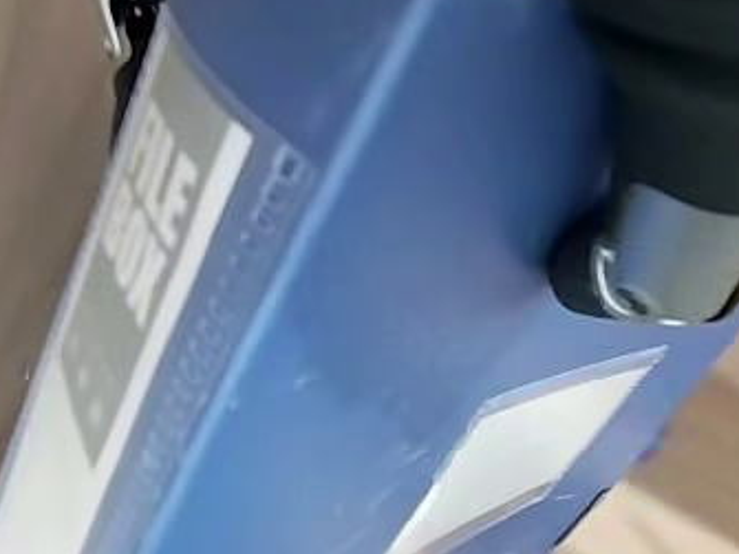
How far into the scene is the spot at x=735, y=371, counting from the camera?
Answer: 28.3in
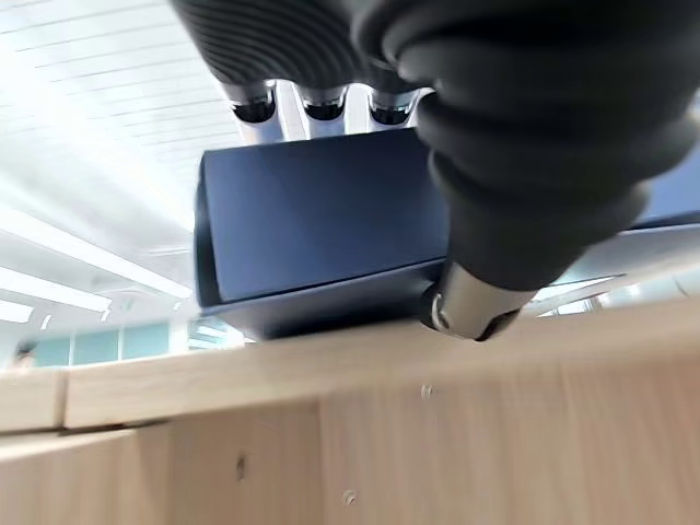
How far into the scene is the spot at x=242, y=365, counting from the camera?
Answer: 4.9in
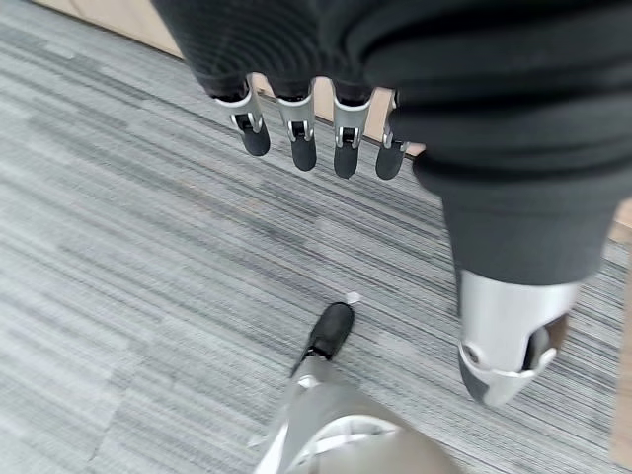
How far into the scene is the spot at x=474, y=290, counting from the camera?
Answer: 3.2in
